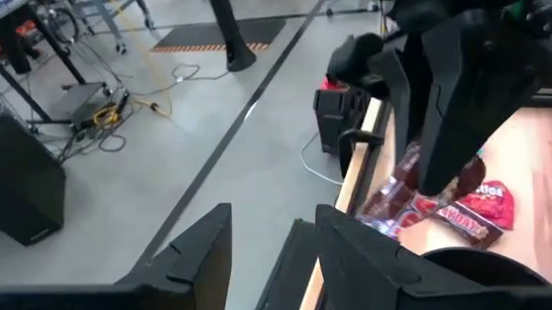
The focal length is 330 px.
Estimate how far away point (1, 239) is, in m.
2.14
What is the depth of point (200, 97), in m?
2.58
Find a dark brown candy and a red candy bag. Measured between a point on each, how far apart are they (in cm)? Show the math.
Dark brown candy: at (480, 232), depth ≈ 42.6 cm
Red candy bag: at (489, 201), depth ≈ 45.4 cm
Difference in the image plane ≈ 5.0 cm
Depth difference = 45.4 - 42.6 = 2.8 cm
Straight-line distance = √(difference in the image plane² + depth difference²) = √(5.0² + 2.8²) = 5.7 cm
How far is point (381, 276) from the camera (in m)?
0.06
